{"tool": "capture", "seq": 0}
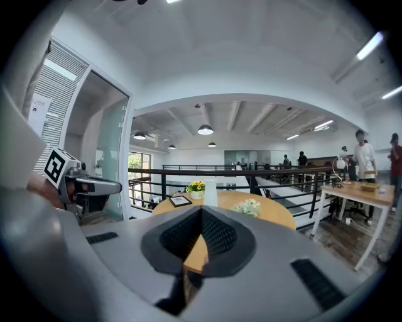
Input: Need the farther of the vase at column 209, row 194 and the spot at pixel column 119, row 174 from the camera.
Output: The spot at pixel column 119, row 174 is deeper.
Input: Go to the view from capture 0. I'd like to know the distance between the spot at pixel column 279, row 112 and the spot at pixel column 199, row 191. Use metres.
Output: Around 4.77 m.
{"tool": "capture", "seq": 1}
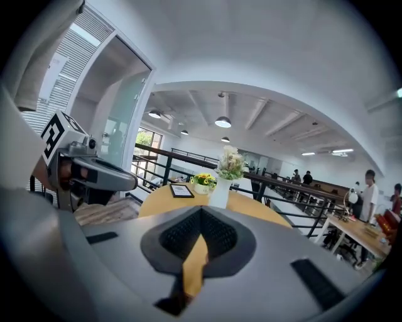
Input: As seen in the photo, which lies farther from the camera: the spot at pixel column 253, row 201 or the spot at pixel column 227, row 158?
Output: The farther one is the spot at pixel column 253, row 201.
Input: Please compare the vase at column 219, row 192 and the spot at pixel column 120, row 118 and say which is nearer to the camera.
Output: The vase at column 219, row 192 is closest.
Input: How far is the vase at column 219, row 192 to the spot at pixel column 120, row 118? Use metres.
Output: Estimated: 1.85 m.
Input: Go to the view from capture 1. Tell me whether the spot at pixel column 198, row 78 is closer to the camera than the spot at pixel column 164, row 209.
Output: no
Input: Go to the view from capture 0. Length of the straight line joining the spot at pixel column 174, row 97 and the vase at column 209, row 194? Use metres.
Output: Roughly 1.52 m in a straight line.
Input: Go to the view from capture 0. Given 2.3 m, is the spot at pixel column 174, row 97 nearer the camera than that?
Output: yes
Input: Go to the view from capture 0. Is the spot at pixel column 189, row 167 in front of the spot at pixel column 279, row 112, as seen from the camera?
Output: no
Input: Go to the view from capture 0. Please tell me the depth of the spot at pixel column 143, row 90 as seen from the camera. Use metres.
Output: Approximately 1.48 m.
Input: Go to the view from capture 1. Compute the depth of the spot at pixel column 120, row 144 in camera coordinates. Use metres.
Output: It's 1.22 m away.
